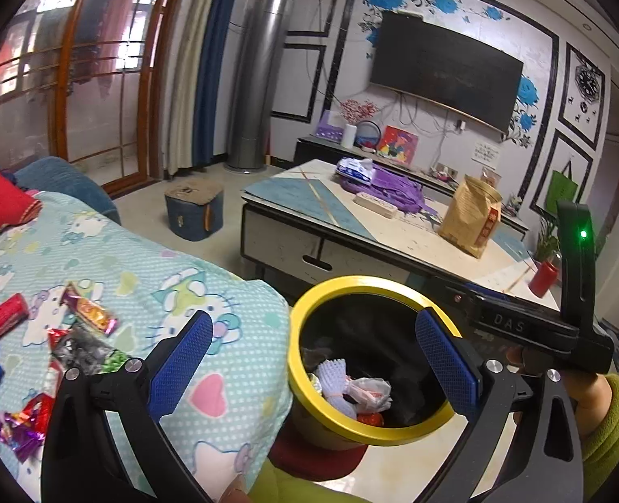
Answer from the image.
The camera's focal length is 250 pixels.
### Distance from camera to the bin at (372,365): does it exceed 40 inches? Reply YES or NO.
NO

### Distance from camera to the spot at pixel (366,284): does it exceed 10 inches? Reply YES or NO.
YES

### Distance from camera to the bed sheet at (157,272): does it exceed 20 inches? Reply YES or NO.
NO

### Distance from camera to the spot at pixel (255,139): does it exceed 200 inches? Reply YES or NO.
NO

